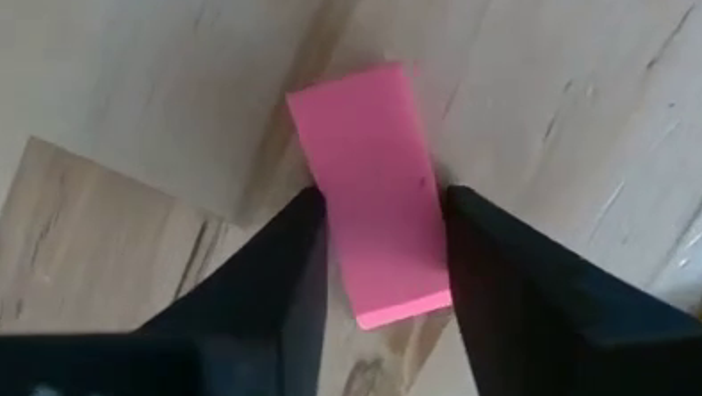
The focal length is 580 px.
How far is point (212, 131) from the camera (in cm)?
10.0
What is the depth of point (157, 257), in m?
0.105
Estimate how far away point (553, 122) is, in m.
0.102
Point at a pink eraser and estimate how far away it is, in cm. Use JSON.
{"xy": [353, 113], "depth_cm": 9.4}
